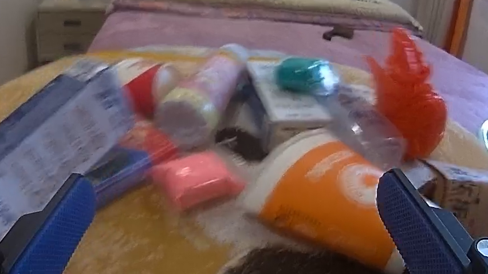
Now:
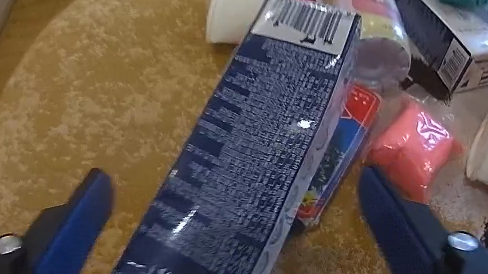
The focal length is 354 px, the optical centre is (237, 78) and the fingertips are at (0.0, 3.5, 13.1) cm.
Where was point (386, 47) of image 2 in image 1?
[184, 109]
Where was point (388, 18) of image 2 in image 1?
[198, 92]
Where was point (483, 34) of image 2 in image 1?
[302, 109]
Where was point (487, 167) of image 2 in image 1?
[251, 198]
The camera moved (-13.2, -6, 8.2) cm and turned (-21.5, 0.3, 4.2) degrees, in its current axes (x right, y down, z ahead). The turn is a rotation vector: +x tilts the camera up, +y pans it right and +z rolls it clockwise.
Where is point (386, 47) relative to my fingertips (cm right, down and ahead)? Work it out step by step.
Match in image 1: (184, 109)
Lens distortion: significant, but it mostly cancels in the depth
With the camera's turn undone = (184, 109) rotated by (21.5, -0.3, -4.2) degrees = (178, -23)
Parallax in x = 178 - 386 = -208 px
Pixels from centre = 178 - 237 = -59 px
Depth = (focal length × move right - pixels from centre × move ahead) / parallax = (354 × (-13.2) - (-59) × 8.2) / (-208) = (-4672.8 - (-483.8)) / (-208) = -4189 / (-208) = 20.1 cm
Right of the camera ≈ 9.0 cm
Down from the camera ≈ -1.8 cm
Offset = (right, down, depth) - fingertips = (9.0, -1.8, 20.1) - (0.0, 3.5, 13.1) = (9.0, -5.3, 7.0) cm
If I closed now, would that point be between the fingertips? no
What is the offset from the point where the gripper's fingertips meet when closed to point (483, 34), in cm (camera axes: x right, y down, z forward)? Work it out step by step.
Match in image 1: (302, 109)
Lens distortion: too large to triangulate
Depth ≈ 21.9 cm
Right of the camera ≈ 18.6 cm
Down from the camera ≈ -3.3 cm
Offset = (right, down, depth) - fingertips = (18.6, -3.3, 21.9) - (0.0, 3.5, 13.1) = (18.6, -6.8, 8.8) cm
If I closed now, would that point be between the fingertips? no
